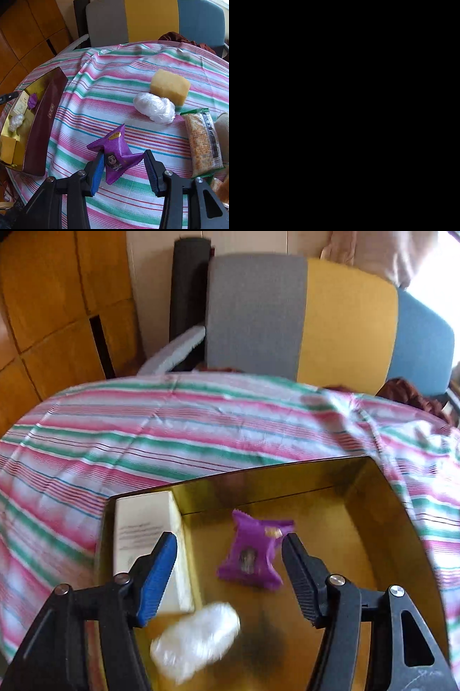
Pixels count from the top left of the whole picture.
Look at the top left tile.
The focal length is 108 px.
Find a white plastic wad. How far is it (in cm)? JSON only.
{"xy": [153, 107], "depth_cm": 14.1}
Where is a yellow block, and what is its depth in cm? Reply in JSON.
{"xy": [170, 89], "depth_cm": 15.6}
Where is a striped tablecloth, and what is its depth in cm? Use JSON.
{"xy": [109, 74], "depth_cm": 23.6}
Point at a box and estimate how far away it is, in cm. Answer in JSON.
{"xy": [44, 123], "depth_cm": 17.2}
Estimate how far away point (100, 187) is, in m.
0.130
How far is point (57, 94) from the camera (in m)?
0.221
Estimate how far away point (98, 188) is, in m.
0.129
